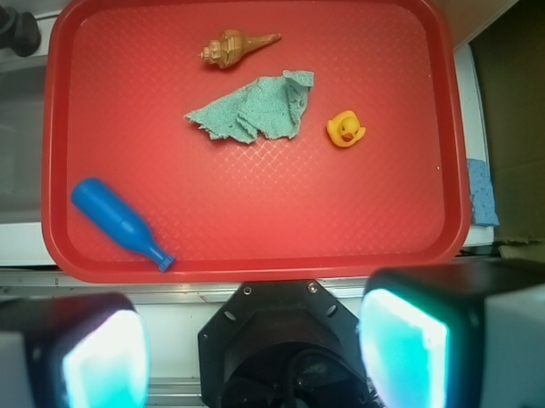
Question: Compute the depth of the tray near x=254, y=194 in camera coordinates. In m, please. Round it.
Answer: 0.28 m

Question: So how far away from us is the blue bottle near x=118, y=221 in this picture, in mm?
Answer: 249 mm

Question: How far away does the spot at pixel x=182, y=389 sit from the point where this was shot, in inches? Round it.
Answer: 11 in

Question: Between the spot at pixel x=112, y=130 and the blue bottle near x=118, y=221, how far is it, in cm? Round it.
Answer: 10 cm

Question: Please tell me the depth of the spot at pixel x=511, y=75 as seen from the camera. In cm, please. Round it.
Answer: 27 cm

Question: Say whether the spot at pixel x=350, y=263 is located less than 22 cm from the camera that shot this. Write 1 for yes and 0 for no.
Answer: 0

